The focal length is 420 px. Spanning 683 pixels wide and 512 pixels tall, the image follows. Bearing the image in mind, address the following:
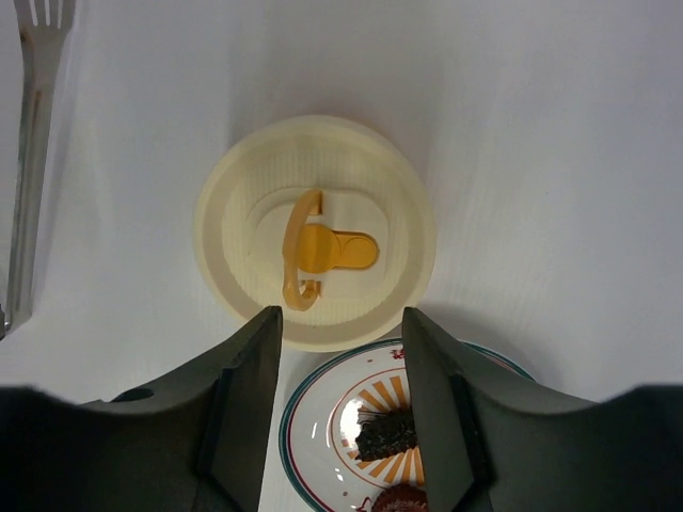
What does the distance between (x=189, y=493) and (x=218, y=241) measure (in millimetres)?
149

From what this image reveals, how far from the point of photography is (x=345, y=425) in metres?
0.319

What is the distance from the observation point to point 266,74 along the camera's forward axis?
231 mm

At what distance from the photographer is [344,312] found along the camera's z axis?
0.214 metres

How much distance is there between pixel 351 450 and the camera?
1.075 feet

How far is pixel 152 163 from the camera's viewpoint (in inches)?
10.05

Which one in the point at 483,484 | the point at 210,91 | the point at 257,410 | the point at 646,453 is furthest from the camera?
the point at 210,91

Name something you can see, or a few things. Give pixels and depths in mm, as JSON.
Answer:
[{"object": "orange handle", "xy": [322, 252], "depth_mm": 197}, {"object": "dark chunk", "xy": [384, 433], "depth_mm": 294}]

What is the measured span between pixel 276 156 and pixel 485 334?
186mm

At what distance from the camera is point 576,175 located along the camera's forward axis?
23.9 cm

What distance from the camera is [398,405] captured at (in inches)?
12.08

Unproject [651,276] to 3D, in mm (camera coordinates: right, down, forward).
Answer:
(192, 10, 259)

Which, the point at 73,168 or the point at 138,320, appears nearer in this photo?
the point at 73,168

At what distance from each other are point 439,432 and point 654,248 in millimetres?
237

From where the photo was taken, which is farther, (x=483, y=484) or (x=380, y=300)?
(x=380, y=300)

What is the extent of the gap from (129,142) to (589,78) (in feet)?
0.865

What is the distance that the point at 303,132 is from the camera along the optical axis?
18.1 cm

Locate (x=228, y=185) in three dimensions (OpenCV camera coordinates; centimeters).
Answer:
(-5.4, -3.5, 19.1)
